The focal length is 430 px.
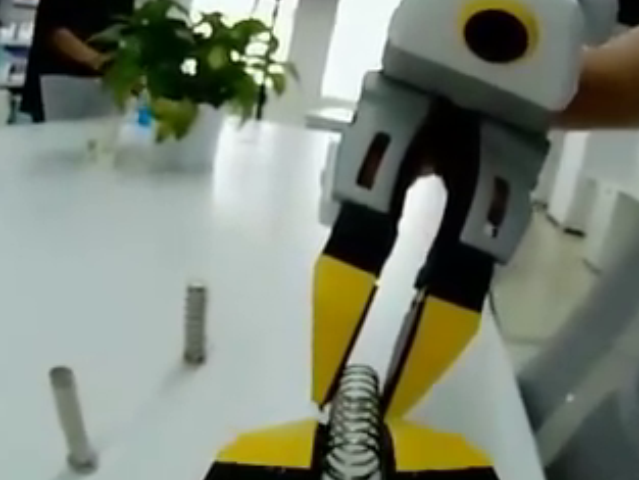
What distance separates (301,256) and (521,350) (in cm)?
179.6

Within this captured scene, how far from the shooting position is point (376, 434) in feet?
0.367

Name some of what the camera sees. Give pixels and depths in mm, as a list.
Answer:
- spring (360, 421): 118 mm

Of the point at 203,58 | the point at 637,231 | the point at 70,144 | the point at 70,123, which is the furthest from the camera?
the point at 70,123

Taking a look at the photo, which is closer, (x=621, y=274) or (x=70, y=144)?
(x=621, y=274)

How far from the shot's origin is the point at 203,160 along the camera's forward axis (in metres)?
0.776

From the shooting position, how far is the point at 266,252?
475mm

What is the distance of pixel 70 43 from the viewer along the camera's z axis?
1070 millimetres

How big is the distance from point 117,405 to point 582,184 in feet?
15.958

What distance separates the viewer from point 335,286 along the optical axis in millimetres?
138

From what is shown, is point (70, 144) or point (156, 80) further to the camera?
point (70, 144)

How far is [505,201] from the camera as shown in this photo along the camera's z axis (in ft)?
0.504

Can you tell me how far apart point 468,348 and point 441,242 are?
22.1cm

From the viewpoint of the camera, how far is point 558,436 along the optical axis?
0.264 metres

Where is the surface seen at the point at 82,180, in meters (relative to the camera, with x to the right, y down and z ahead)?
(-0.387, -0.091, 0.622)

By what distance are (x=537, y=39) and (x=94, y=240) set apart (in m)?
0.442

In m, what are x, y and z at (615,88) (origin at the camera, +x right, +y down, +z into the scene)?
(0.212, -0.108, 0.243)

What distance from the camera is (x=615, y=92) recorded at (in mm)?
245
